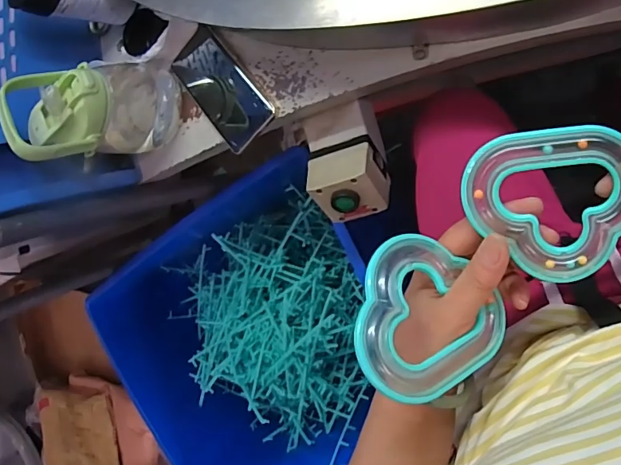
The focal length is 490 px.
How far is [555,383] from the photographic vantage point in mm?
286

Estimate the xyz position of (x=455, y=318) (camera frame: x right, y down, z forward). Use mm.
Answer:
(88, 52, 283)

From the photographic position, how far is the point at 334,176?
589mm

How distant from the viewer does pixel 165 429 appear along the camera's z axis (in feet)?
3.712

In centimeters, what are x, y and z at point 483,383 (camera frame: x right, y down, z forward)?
(14.1, 12.5, 37.2)

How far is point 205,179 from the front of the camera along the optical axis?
1893 millimetres

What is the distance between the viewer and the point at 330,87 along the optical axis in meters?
0.544

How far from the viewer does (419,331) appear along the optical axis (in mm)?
298

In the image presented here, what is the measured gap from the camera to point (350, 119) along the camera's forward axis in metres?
0.597

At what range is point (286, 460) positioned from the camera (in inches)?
41.94

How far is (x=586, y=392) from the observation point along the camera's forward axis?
24.9cm

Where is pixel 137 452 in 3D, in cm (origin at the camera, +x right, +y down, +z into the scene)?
(-66.7, 75.9, 157.5)
